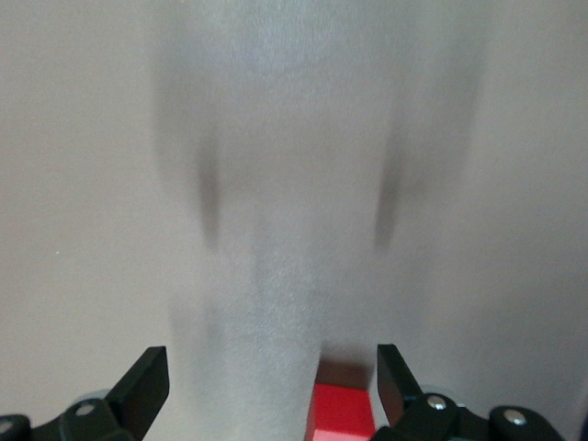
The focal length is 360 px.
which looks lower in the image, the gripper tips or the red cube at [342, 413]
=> In the image, the red cube at [342, 413] appears lower than the gripper tips.
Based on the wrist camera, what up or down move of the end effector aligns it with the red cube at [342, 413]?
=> A correction of 0.06 metres down.
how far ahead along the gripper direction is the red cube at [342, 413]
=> Around 0.03 metres to go.
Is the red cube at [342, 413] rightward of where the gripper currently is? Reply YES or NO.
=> YES
